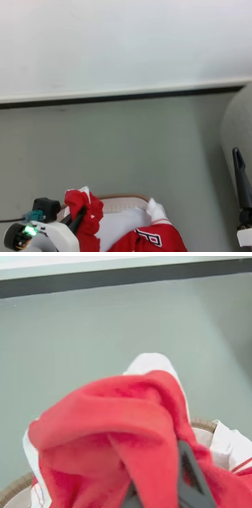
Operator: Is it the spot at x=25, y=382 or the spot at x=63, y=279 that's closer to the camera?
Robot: The spot at x=25, y=382
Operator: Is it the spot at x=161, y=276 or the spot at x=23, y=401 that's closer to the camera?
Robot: The spot at x=23, y=401
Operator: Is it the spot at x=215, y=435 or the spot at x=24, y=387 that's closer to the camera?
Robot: The spot at x=215, y=435
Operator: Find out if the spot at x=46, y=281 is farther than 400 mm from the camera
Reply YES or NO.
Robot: YES
